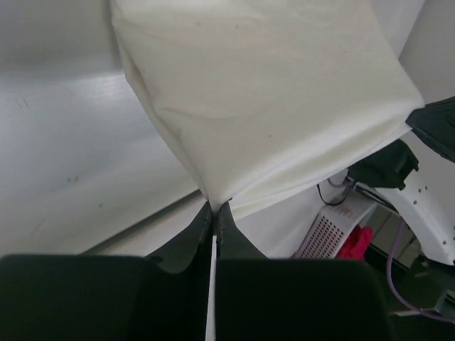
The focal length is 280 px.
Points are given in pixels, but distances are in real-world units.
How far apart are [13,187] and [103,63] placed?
0.334ft

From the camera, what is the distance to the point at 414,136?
697mm

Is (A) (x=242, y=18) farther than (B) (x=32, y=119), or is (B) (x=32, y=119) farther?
(A) (x=242, y=18)

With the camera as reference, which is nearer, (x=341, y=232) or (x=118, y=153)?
(x=118, y=153)

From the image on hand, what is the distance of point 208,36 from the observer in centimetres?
18.7

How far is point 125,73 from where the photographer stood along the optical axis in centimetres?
18.0

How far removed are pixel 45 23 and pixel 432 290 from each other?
0.739m

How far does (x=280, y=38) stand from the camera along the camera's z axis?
0.211 meters

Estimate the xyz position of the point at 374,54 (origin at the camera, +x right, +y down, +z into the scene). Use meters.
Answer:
(0.131, -0.106, 0.247)

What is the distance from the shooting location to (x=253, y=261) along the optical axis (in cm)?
3.4

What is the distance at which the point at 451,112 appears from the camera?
0.849 feet

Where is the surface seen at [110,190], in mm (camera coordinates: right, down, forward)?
(-101, 15, 239)

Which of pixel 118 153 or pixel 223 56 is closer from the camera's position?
pixel 223 56

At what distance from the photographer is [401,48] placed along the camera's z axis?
59.6 centimetres

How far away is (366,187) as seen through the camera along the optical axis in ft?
2.734
